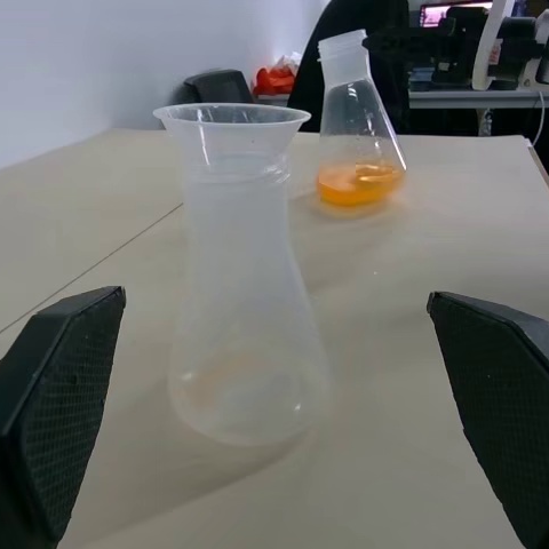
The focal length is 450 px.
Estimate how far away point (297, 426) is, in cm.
22.4
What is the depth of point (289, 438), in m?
0.22
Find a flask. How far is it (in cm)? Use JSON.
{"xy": [357, 142], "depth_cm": 42.8}
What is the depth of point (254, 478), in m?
0.20
